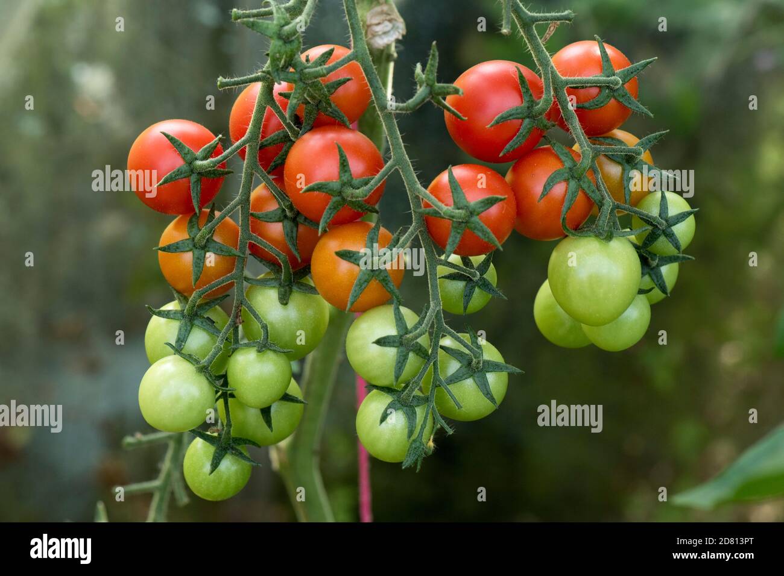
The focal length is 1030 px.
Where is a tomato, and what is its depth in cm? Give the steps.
Pixel: (488, 105)
Opposite edges: (480, 159), (502, 60)
Size in pixels = sqrt((502 - 480)**2 + (159 - 60)**2) = 101 px
True size ~ 3.2 cm
Distance = focal length * true size / size in pixels = 1030 * 3.2 / 101 = 32.6 cm
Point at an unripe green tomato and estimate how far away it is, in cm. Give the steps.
Pixel: (593, 278)
Opposite edges: (547, 273), (639, 282)
Size in pixels = sqrt((639 - 547)**2 + (282 - 273)**2) = 92 px
True size ~ 2.9 cm
Distance = focal length * true size / size in pixels = 1030 * 2.9 / 92 = 32.5 cm
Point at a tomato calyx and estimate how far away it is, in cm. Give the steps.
Pixel: (371, 269)
Opposite edges: (350, 309), (376, 222)
Size in pixels = sqrt((376 - 350)**2 + (309 - 222)**2) = 91 px
True size ~ 2.7 cm
Distance = focal length * true size / size in pixels = 1030 * 2.7 / 91 = 30.6 cm
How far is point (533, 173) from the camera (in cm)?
32.5
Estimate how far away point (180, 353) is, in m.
0.323
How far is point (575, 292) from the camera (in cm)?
32.5
